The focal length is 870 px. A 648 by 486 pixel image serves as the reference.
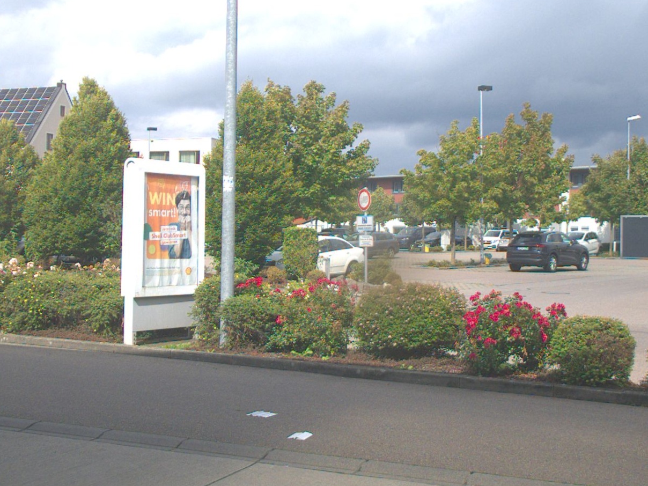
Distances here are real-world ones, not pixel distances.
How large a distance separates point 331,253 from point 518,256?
10013 millimetres

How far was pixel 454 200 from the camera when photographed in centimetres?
3929

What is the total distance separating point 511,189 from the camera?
144ft

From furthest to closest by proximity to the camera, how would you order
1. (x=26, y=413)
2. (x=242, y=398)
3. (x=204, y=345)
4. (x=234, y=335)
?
(x=204, y=345)
(x=234, y=335)
(x=242, y=398)
(x=26, y=413)

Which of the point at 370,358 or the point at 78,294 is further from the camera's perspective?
the point at 78,294

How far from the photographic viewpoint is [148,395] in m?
8.73

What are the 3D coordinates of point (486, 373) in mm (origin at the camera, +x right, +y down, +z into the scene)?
(1750, 1342, 9452)

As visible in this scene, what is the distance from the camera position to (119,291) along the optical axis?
1398cm

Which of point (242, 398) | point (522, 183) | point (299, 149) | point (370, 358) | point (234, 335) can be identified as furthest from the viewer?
point (522, 183)

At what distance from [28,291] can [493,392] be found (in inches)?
304

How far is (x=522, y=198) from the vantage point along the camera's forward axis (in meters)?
43.7

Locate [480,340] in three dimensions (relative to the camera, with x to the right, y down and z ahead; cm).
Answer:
(169, 101, 949)

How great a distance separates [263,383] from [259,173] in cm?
1728

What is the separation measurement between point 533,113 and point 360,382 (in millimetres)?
35362

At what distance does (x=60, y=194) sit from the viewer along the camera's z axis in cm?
3179

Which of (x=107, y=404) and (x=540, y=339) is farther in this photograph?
(x=540, y=339)

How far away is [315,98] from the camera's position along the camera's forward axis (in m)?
32.9

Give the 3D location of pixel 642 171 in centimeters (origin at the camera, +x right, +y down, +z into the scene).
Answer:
(2003, -429, 5533)

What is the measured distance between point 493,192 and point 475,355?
30.8 m

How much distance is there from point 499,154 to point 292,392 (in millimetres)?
32941

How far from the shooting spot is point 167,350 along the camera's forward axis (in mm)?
11409

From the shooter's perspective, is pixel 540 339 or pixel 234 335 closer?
pixel 540 339

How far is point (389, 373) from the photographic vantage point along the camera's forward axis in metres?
9.74
